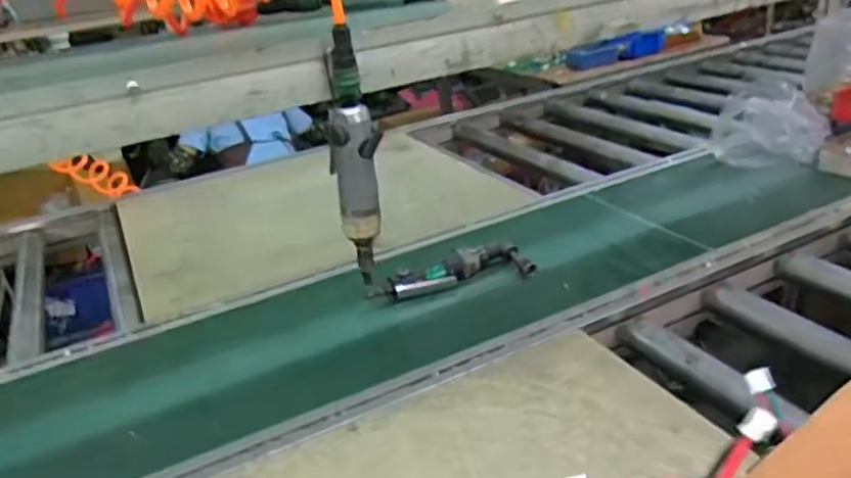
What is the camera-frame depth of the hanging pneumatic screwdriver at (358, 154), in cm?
68.0
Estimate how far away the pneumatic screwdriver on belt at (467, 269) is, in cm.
100.1
